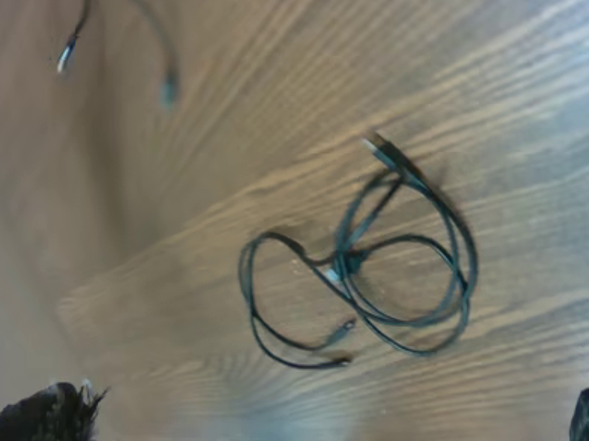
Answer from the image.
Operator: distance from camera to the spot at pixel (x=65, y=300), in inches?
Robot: approx. 37.0 in
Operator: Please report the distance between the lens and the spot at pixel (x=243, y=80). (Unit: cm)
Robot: approx. 44.3 cm
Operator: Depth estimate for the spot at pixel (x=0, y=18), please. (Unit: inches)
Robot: approx. 28.5 in
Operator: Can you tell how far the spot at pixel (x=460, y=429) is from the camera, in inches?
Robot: approx. 15.3 in
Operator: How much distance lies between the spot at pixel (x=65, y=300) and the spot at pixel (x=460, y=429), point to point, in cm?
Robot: approx. 78.6 cm
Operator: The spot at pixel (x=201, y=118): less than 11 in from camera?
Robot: no
